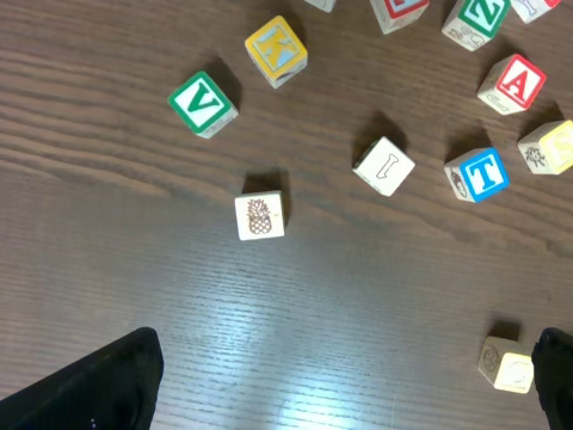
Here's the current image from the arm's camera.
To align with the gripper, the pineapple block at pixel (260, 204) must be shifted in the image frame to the right.
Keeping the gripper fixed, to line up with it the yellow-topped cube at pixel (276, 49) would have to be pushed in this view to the right.
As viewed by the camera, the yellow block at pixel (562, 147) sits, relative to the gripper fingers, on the right.
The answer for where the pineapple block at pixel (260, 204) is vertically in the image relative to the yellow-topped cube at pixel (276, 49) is down.
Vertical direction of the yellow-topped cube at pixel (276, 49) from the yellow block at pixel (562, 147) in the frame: up
